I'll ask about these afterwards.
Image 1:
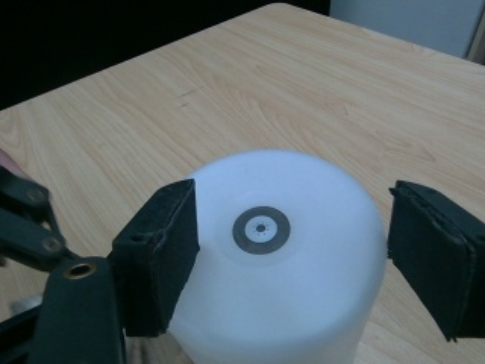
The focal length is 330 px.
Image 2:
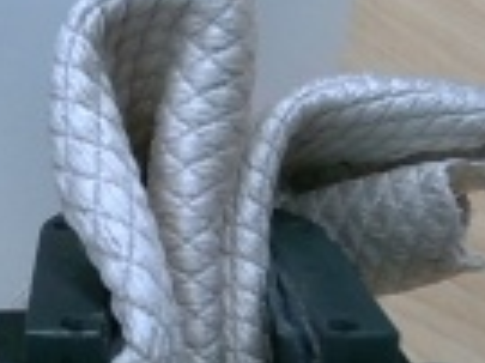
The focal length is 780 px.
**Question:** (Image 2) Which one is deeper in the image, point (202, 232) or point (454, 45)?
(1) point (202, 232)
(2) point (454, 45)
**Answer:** (2) point (454, 45)

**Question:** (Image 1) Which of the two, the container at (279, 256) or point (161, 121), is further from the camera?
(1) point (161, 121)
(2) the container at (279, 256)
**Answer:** (1) point (161, 121)

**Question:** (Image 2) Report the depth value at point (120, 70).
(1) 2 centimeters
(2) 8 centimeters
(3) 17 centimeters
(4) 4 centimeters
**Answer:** (2) 8 centimeters

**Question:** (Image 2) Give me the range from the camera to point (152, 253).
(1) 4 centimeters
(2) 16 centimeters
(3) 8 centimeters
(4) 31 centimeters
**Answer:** (3) 8 centimeters

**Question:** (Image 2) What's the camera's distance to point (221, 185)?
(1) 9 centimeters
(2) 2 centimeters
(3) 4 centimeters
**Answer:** (1) 9 centimeters

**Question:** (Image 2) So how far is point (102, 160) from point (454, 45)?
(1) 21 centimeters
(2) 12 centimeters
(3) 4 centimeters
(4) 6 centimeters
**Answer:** (1) 21 centimeters

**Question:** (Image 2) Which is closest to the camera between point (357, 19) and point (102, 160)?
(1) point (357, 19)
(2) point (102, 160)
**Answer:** (2) point (102, 160)

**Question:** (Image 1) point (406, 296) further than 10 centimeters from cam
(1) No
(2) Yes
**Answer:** (2) Yes

